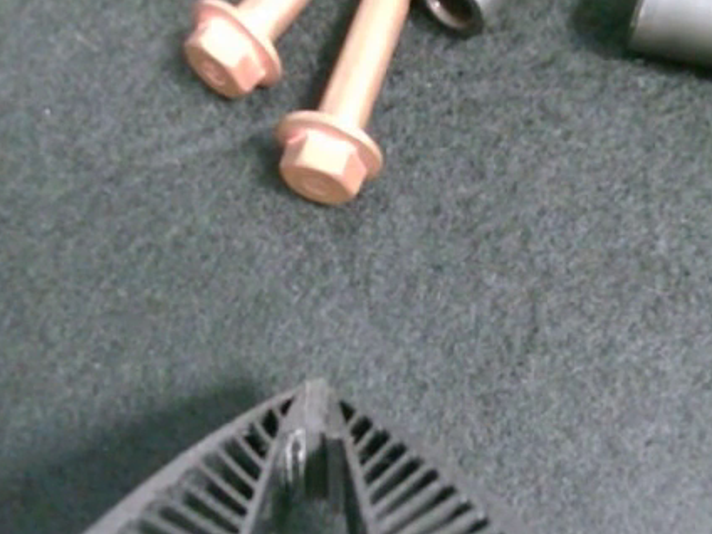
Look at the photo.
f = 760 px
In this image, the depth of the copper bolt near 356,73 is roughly 5.8 in.
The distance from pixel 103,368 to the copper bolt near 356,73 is 2.9 in.
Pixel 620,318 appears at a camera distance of 5.4 in.
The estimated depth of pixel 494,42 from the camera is 6.3 in.
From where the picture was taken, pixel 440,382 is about 5.4 in away.
